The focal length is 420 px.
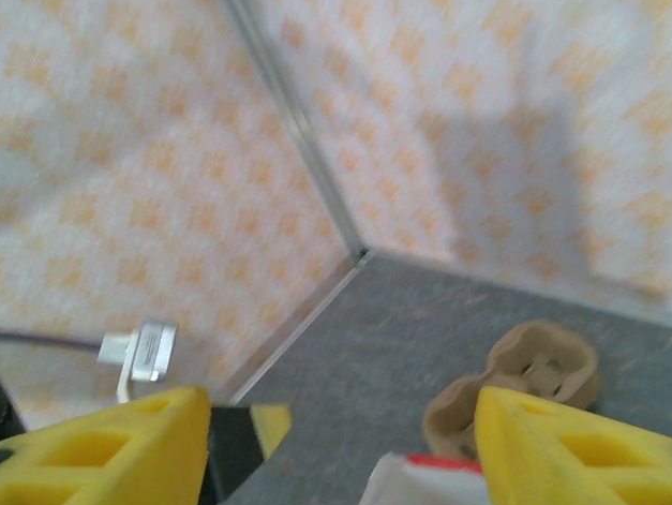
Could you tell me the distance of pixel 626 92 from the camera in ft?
1.42

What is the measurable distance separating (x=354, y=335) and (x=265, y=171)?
1.158 feet

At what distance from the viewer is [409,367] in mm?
661

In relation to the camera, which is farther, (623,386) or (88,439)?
(623,386)

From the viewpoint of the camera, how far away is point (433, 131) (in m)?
0.64

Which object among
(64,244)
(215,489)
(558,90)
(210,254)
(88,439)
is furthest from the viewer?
(210,254)

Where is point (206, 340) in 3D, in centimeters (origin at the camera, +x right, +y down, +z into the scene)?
(-24.2, 16.4, 78.8)

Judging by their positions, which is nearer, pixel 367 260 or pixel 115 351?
pixel 115 351

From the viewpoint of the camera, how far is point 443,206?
0.73 meters

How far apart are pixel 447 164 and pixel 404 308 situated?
268 mm

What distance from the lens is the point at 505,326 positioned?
64.7 cm

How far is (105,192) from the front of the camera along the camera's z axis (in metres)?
0.63

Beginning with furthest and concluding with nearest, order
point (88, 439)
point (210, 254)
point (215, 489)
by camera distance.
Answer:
point (210, 254) > point (215, 489) > point (88, 439)

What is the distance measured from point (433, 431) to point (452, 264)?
0.39m

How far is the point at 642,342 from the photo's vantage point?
54.0 centimetres

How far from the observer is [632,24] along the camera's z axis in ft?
1.29

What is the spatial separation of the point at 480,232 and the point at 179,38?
583mm

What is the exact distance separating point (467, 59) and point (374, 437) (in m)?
0.53

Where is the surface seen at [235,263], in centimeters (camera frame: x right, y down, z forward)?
(-19.1, 2.0, 79.9)

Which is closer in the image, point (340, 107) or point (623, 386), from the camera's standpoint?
point (623, 386)

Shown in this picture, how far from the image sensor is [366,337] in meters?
0.75

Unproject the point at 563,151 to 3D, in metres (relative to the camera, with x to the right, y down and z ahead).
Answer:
(0.288, -0.128, 0.521)

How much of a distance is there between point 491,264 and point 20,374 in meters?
0.76
